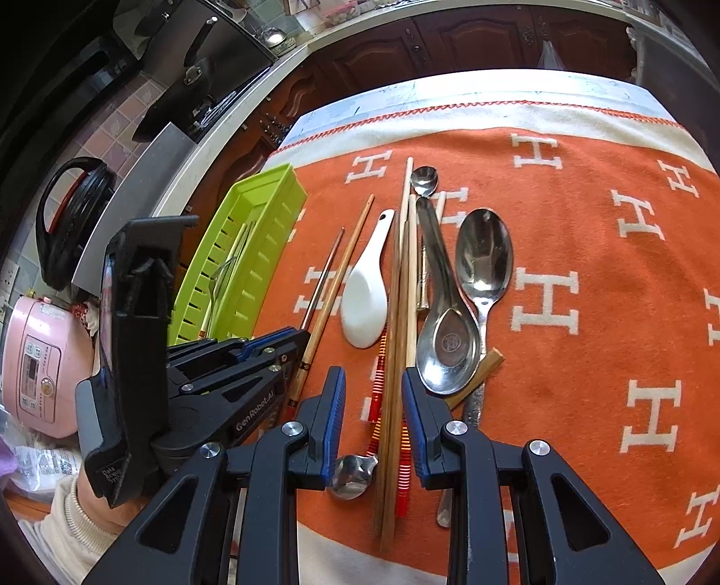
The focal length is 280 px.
Between the spot at (256, 121) and the spot at (518, 375), which is further from where the shot was taken? Use a full sentence. Answer: Measured from the camera, the farther of the spot at (518, 375) and the spot at (256, 121) is the spot at (256, 121).
the spot at (245, 408) vs the spot at (441, 210), which is further away
Use a full sentence. Answer: Between the spot at (245, 408) and the spot at (441, 210), the more distant from the lens is the spot at (441, 210).
I'm trying to figure out if the spot at (280, 456) or the spot at (310, 349) is closer to the camera. Which? Use a full sentence. Answer: Of the spot at (280, 456) and the spot at (310, 349), the one in front from the camera's view is the spot at (280, 456).
what is distance of the spot at (433, 171) to the camera
Use a full sentence. Answer: From the viewpoint of this photo, the spot at (433, 171) is 22.1 cm away.
